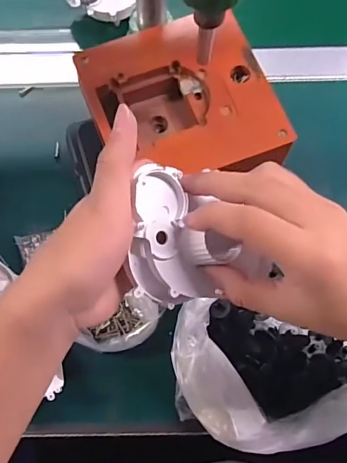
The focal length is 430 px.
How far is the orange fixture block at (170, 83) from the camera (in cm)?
39.0
